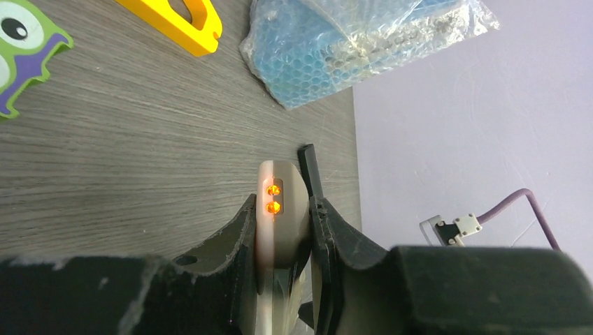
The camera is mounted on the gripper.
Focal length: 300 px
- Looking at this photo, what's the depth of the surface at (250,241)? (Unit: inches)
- The surface at (250,241) sits about 3.7 inches away.
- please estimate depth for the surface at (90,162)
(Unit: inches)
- Looks like 6.2 inches.
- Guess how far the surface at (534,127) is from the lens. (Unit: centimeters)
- 61.6 centimeters, roughly.
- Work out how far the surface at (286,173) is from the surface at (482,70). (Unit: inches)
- The distance is about 27.9 inches.
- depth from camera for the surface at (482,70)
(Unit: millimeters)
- I'd say 657 millimeters.
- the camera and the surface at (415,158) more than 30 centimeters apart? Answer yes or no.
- Yes.
